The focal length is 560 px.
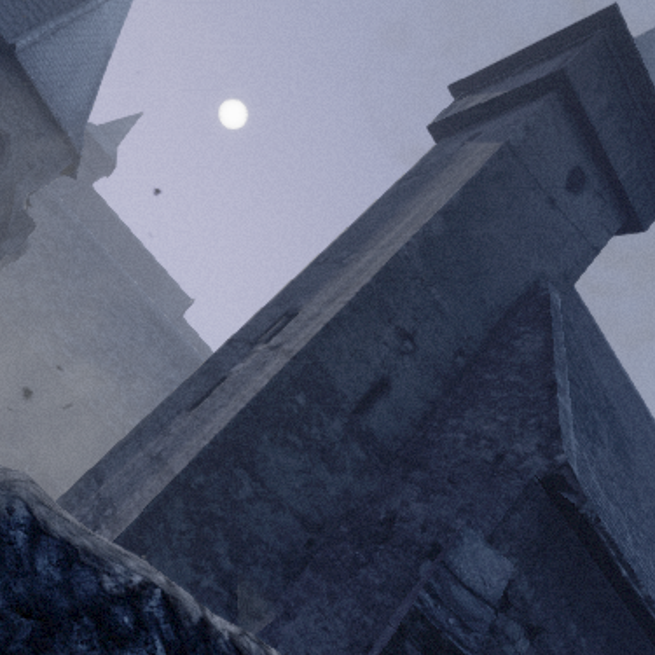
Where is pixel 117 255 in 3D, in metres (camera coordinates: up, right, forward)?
(5.56, -16.21, 42.22)

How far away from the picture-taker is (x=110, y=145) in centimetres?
4207

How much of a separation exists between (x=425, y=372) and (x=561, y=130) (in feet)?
17.9

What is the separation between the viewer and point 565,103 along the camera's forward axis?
35.3ft

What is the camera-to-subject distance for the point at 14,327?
23.9 m

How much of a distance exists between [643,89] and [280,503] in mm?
10426

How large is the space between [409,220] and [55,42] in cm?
936

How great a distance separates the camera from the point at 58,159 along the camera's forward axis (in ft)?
43.8

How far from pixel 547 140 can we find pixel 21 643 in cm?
1127

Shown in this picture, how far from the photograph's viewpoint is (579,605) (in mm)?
7519

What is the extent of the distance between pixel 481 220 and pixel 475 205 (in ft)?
0.95

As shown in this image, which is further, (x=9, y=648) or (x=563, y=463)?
(x=563, y=463)

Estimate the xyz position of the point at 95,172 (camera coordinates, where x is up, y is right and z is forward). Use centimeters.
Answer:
(1177, -1756, 4107)

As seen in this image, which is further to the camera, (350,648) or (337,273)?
(337,273)

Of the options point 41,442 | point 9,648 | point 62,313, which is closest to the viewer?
point 9,648

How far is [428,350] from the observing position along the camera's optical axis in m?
9.31

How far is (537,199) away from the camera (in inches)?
411

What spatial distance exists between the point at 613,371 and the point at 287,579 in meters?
9.18

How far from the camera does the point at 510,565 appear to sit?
6.57 metres

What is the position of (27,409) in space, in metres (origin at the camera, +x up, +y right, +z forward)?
(-3.63, -13.39, 24.28)

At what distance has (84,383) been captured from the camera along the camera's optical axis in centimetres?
2573

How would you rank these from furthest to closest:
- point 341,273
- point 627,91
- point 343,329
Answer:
point 627,91 → point 341,273 → point 343,329

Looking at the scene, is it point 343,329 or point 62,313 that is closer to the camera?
point 343,329
